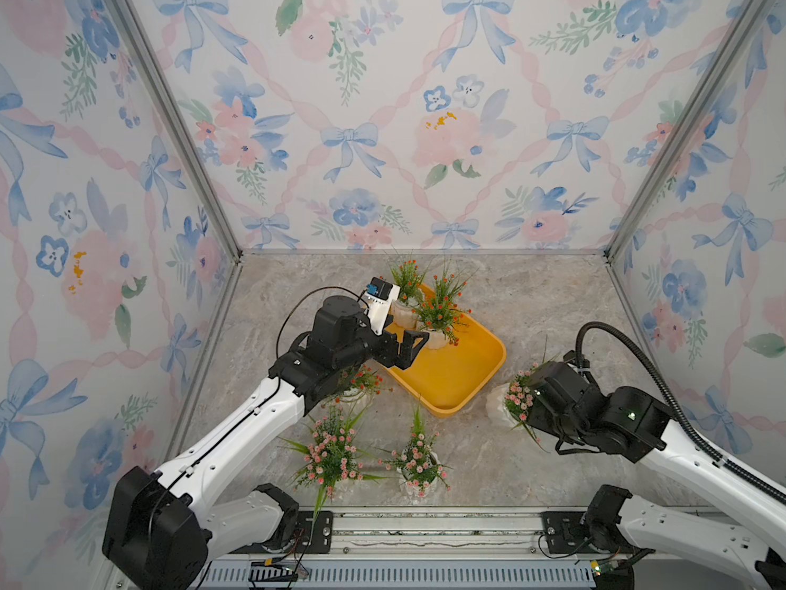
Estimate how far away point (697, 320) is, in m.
0.91
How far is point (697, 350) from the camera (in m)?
0.92
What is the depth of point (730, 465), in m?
0.44
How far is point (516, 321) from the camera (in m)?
1.07
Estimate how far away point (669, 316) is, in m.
1.01
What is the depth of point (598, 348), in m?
1.02
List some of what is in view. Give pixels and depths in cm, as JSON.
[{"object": "large pink flower pot", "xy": [332, 456], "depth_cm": 69.3}]
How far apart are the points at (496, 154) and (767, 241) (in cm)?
58.3
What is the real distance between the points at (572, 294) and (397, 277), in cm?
52.5
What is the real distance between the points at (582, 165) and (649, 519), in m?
0.81
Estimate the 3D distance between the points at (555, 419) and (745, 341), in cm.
48.0
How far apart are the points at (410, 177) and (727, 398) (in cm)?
87.9
